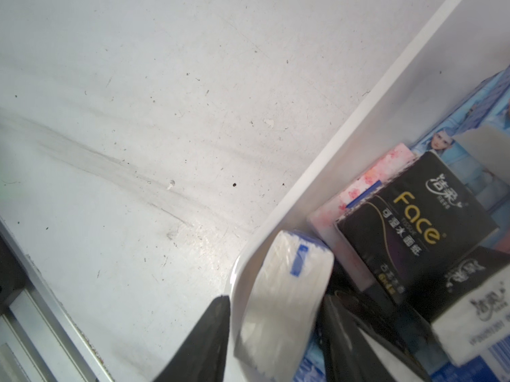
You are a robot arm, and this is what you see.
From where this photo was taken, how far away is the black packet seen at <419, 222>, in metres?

0.113 metres

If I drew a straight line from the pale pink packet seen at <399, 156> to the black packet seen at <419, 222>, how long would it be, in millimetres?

41 millimetres

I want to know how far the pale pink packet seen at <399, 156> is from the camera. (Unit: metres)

0.136 metres

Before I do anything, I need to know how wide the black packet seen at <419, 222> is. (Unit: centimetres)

6.1 centimetres

